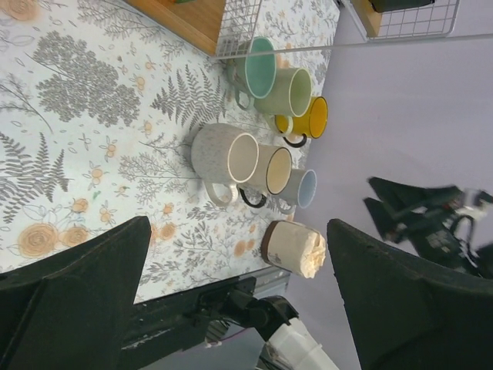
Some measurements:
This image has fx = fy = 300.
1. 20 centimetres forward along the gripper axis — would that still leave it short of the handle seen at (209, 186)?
yes
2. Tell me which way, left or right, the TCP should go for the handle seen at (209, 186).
left
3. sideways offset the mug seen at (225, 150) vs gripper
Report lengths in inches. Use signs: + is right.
-0.9
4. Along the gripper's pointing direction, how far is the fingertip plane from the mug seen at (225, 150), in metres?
0.236
